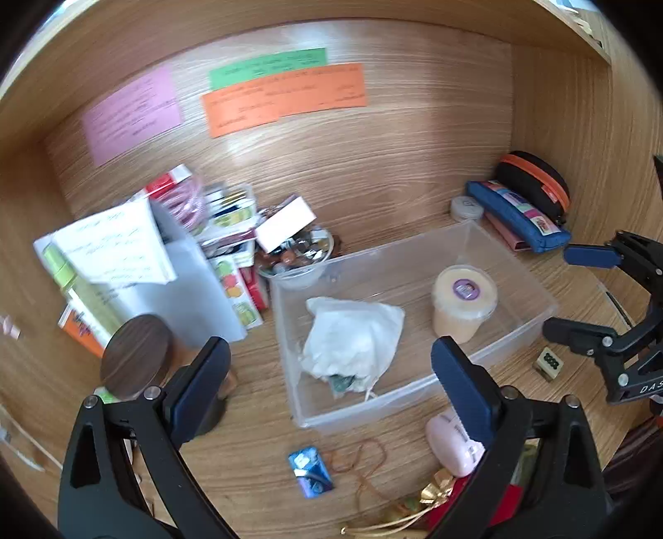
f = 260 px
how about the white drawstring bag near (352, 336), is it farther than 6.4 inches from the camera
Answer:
Yep
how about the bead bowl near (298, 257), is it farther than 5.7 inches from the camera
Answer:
Yep
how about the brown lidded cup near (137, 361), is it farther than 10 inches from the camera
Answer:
Nope
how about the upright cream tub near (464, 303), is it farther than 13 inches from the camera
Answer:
Nope
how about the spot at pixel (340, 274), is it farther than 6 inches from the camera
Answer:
Yep
